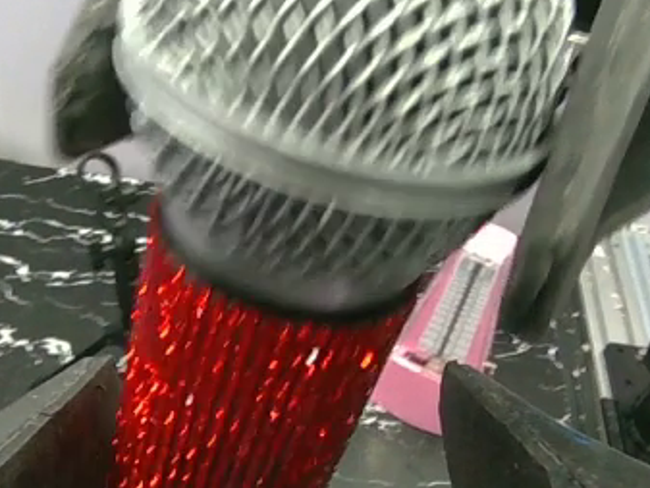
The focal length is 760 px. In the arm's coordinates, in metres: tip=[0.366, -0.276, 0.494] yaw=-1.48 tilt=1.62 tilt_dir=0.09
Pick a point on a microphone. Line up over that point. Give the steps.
Microphone: at (342, 49)
Going straight down, the gripper lands: below the picture
Error right in the picture ≈ -0.001 m
Error up in the picture ≈ -0.030 m (measured parallel to the ground, though from here the point appears above the landing spot)
Picture right, in the arm's axes = (cos(yaw), sin(yaw)) = (cos(-1.48), sin(-1.48)) = (0.091, -0.996)
Picture up, in the arm's axes = (-sin(yaw), cos(yaw)) = (0.996, 0.091)
Move = error right × picture right + error up × picture up = -0.001 × (0.091, -0.996) + (-0.030) × (0.996, 0.091) = (-0.030, -0.002) m
Goal = tip + move = (0.366, -0.276) + (-0.030, -0.002) = (0.336, -0.278) m
Length of the move = √((-0.030)² + (-0.002)²) = 0.030 m
Lined up before the move (within 0.02 m)? 0.030 ≥ 0.02, so no
